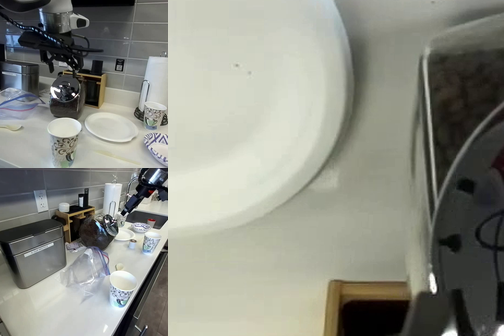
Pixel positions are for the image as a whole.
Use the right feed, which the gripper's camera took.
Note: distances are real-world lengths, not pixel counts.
How much is the distance from point (350,117) to point (391,250)?
=> 10.5 cm.
How do point (346,229) and point (350,117) compare, which is closer to the camera?
=> Point (350,117).
For my depth test, please say which of point (454,217) and point (391,250) is the farther object.
=> Point (391,250).
Which one is more distant from the lens: point (233,246) or point (234,77)?
=> Point (233,246).
Checking: how far is point (249,15) from my camera right now?
=> 36.7 cm.
